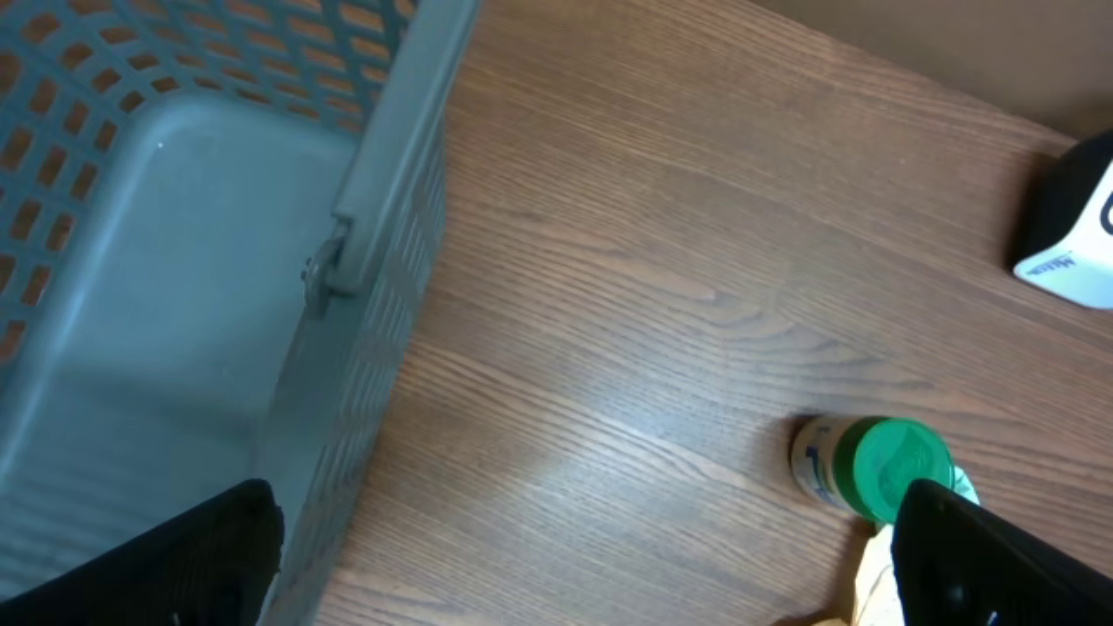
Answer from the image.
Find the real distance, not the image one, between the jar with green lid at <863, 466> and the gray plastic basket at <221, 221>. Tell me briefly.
Approximately 0.448 m.
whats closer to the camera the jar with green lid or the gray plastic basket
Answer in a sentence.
The jar with green lid is closer.
